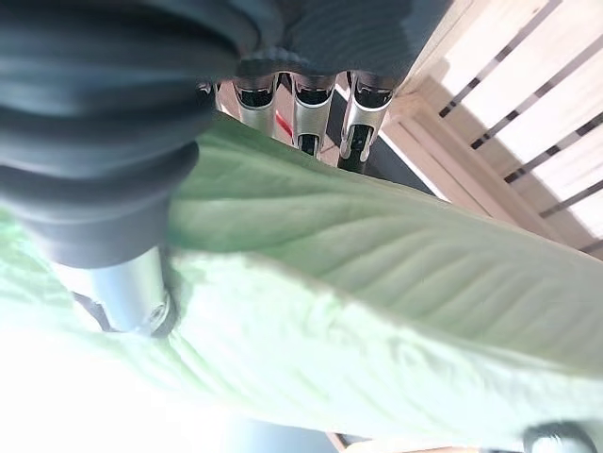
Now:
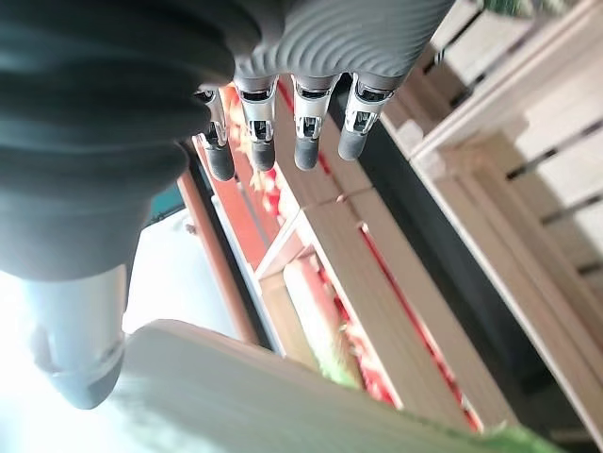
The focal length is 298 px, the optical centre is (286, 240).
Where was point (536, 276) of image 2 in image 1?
[479, 191]
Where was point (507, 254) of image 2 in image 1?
[452, 178]
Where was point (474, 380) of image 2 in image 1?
hidden
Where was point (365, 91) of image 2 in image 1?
on the gripper
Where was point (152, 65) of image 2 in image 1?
on the gripper
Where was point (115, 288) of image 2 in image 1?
on the gripper
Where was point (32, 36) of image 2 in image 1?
on the gripper
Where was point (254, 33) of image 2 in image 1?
on the gripper
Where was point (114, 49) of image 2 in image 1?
on the gripper
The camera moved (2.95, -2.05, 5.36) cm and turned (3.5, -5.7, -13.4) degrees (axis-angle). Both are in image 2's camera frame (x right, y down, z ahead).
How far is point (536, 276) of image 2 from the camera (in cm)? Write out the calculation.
Match in image 1: (479, 191)
Lens distortion: small
Corrected for the turn = (479, 191) rotated by (-3.5, 5.7, 13.4) degrees = (528, 259)
Disparity in y = 259 - 276 = -17 px
Pixels from centre = 259 - 240 = 19 px
Depth = (focal length × move down - pixels from centre × move ahead) / disparity = (298 × (-2.05) - 19 × 5.36) / (-17) = (-610.9 - 101.84) / (-17) = -712.74 / (-17) = 41.9 cm
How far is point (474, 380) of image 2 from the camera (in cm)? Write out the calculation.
Match in image 1: hidden, so can't triangulate
Depth by eye ≈ 38.1 cm
